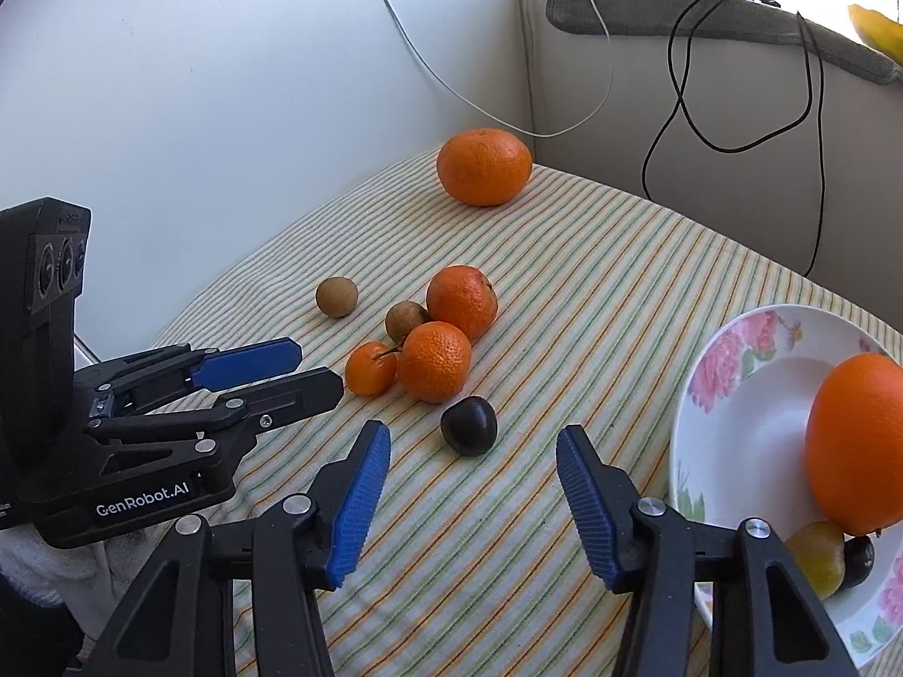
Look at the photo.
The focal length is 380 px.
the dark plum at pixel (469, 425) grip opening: 0.024 meters
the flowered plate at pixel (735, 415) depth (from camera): 0.131 meters
